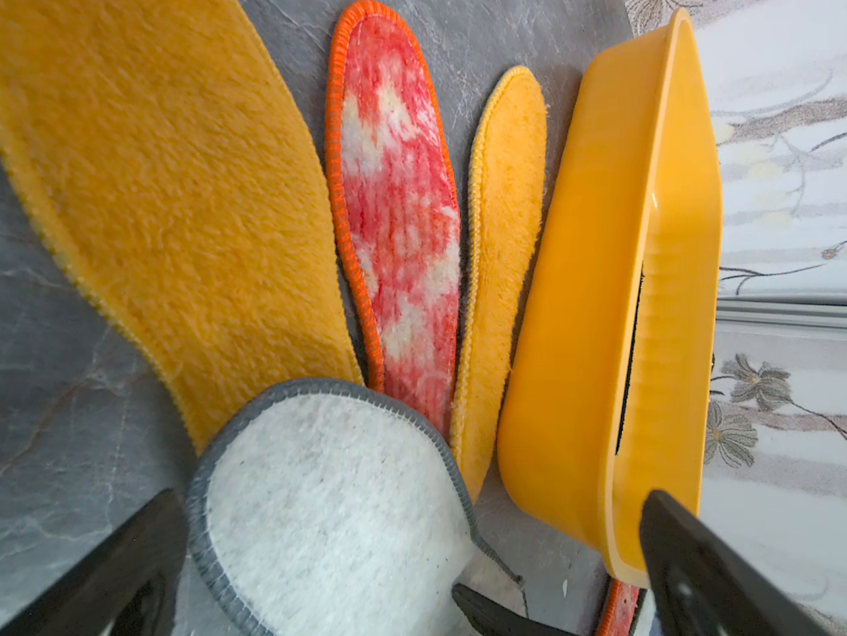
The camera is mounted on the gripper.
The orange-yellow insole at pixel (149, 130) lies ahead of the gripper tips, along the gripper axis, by 2.1 in.
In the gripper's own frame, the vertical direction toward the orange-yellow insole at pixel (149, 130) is up.
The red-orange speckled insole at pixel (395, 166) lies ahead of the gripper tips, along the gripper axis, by 4.6 in.
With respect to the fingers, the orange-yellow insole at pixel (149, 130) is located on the left.
